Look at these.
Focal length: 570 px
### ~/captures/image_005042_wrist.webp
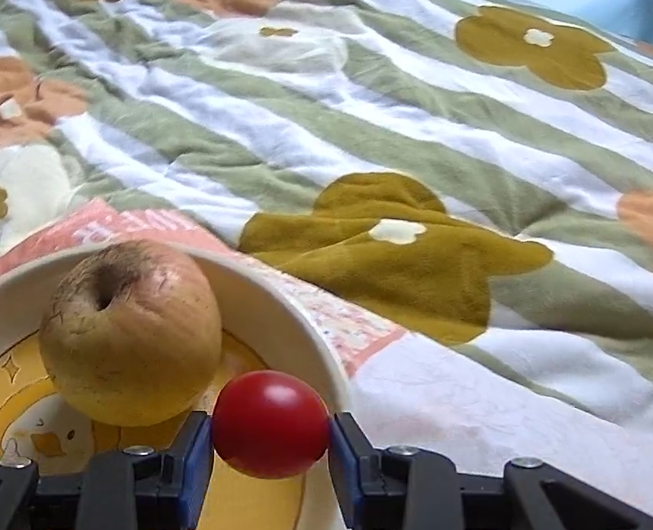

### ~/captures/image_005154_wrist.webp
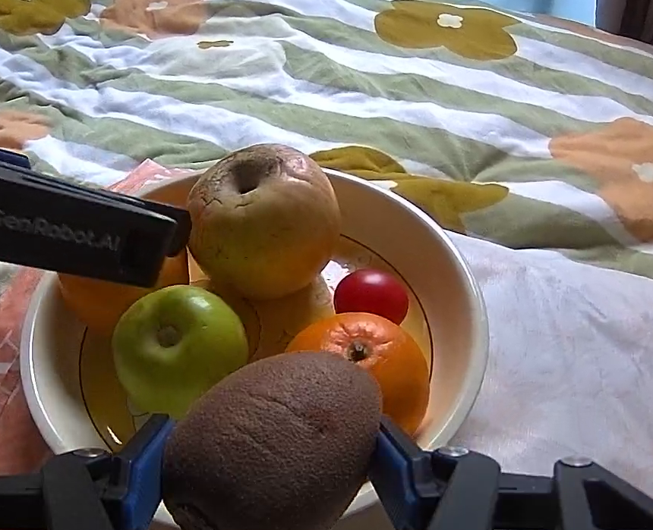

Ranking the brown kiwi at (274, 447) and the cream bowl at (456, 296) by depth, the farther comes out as the cream bowl.
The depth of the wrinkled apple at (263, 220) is 23.3 centimetres.
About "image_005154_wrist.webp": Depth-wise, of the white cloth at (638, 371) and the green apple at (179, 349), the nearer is the green apple.
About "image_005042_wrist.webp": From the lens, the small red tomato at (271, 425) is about 13.0 centimetres away.
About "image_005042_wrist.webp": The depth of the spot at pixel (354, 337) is 27.2 centimetres.
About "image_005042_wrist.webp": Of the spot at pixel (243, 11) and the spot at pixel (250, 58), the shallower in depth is the spot at pixel (250, 58).
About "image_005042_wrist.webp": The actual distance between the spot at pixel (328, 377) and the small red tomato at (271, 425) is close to 7.9 centimetres.
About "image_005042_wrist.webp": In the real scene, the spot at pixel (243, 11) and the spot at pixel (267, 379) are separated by 94.5 centimetres, point to point.
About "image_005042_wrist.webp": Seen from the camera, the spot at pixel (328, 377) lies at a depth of 20.8 centimetres.
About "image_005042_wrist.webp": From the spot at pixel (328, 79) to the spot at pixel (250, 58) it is 13.5 centimetres.
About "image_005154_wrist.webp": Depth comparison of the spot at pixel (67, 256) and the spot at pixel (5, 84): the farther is the spot at pixel (5, 84).
